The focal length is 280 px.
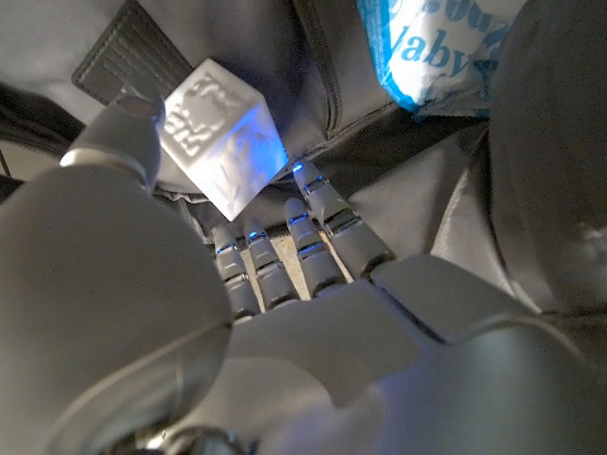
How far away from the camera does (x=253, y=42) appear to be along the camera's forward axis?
6.28 inches

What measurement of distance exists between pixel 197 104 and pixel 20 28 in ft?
0.238

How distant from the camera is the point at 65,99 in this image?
0.120 m

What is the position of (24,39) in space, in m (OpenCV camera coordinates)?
(-0.108, -0.067, 0.097)

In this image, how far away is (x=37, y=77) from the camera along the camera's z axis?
0.355ft

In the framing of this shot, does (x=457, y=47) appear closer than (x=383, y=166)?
Yes

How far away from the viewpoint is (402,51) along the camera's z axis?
167 millimetres

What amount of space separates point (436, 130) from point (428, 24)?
90 mm

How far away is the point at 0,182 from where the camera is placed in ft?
0.490

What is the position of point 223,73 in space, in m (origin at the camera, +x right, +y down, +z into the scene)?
(-0.045, -0.078, 0.152)

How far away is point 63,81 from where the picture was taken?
11.4 cm

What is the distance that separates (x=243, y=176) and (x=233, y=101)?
37 millimetres

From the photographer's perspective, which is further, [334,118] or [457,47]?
[334,118]

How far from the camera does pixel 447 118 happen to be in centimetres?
23.3

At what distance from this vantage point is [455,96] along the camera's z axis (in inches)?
8.03

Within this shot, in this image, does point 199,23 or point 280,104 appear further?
point 280,104

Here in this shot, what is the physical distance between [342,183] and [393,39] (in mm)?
104

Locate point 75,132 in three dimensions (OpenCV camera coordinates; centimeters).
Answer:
(-12.4, -4.8, 13.8)

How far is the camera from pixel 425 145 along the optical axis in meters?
0.237

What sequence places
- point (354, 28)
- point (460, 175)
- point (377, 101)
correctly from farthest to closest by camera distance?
1. point (377, 101)
2. point (460, 175)
3. point (354, 28)

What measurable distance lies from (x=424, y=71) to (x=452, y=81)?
2.1cm

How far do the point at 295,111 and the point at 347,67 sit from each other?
1.72 inches

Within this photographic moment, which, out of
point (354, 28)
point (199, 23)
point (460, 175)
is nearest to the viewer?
point (199, 23)
